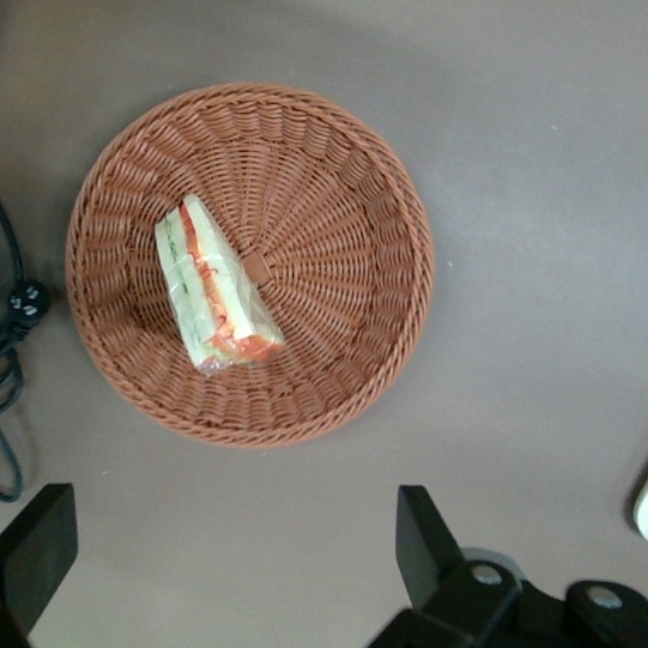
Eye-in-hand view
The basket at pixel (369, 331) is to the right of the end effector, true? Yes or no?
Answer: Yes
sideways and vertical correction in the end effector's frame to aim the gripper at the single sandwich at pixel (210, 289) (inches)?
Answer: It's 1.5 in to the left and 1.3 in up.
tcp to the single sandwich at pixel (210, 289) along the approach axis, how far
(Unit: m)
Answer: Roughly 0.237 m ahead of the tips.
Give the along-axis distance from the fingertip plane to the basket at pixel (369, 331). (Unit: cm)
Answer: Around 31.4 cm forward.
